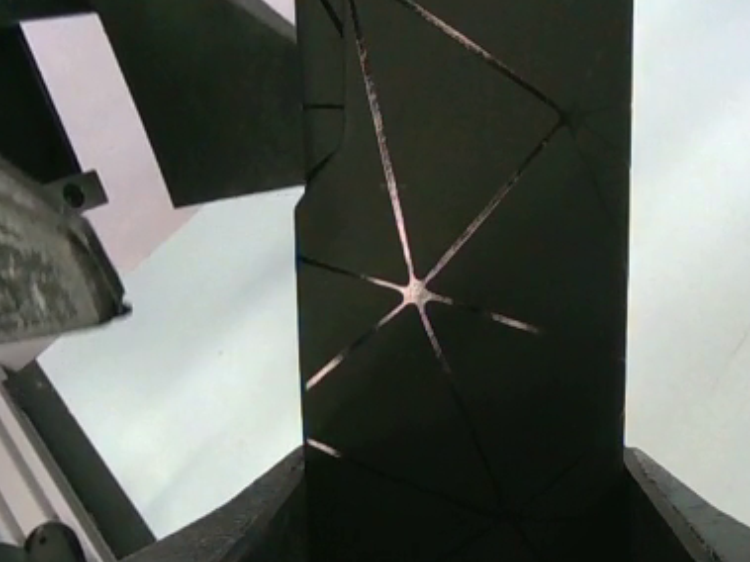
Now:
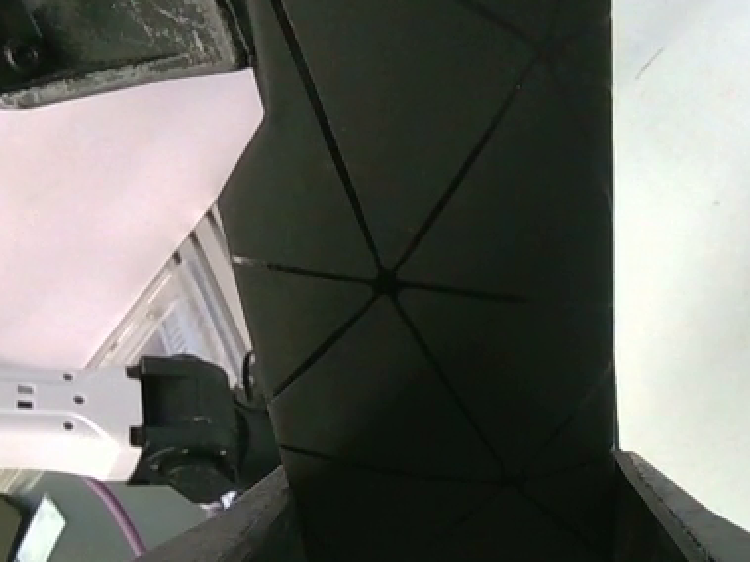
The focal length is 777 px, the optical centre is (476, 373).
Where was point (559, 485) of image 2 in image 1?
moved
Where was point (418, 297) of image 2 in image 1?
moved
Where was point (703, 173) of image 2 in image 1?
hidden
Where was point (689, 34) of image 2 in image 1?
hidden
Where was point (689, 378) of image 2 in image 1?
hidden
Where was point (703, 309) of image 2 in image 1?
hidden
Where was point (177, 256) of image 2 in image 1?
out of view
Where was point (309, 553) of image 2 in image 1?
on the gripper
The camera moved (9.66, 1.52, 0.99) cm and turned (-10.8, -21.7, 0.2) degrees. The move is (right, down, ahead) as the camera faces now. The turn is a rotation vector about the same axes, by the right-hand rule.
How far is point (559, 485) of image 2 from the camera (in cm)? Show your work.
Match in image 1: it moved, so can't triangulate
Depth by eye ≈ 13.1 cm
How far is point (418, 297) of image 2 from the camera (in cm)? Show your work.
Match in image 1: it moved, so can't triangulate
Depth by eye ≈ 11.7 cm
